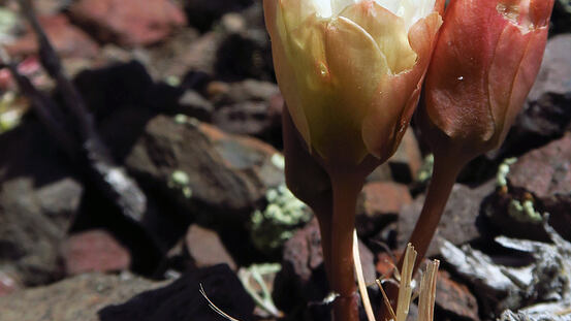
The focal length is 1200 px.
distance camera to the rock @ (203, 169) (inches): 5.8
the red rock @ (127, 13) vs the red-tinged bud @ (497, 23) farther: red rock
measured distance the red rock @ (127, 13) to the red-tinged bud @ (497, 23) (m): 0.099
